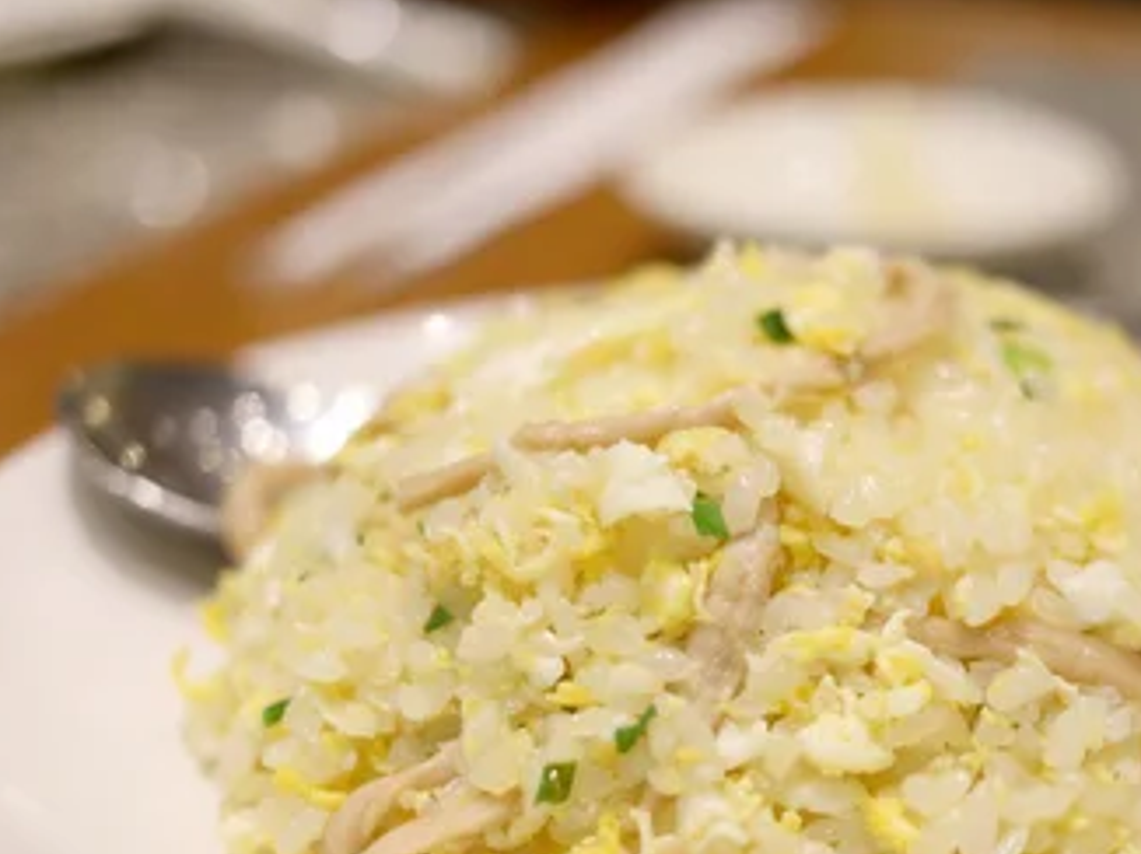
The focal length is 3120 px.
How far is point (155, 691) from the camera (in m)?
0.399
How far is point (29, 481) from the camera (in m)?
0.422
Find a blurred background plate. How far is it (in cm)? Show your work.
Location: (883, 173)
Edges: (628, 169), (1128, 176)
Apparent size = sqrt((1128 - 628)**2 + (176 - 169)**2) = 500 px
True size ~ 10.2 cm
Distance from the camera = focal length * true size / apparent size = 3120 * 10.2 / 500 = 63.6 cm
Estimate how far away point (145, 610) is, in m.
0.415
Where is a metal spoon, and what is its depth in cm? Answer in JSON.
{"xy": [246, 425], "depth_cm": 45.1}
